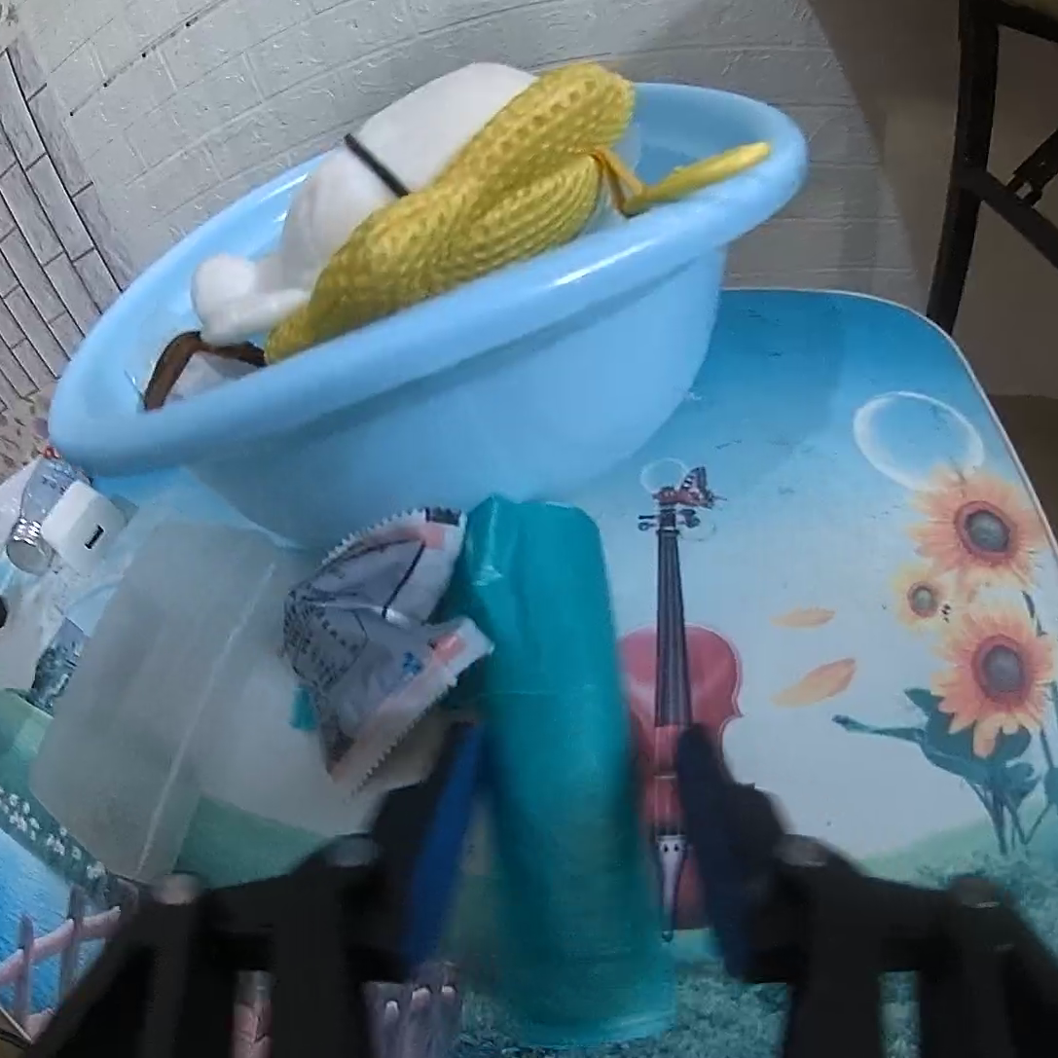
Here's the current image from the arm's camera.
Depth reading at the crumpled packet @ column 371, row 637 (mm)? 129 mm
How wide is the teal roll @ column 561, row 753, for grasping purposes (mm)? 30 mm
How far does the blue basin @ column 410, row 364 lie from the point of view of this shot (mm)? 82 mm
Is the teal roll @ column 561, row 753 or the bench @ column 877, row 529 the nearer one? the teal roll
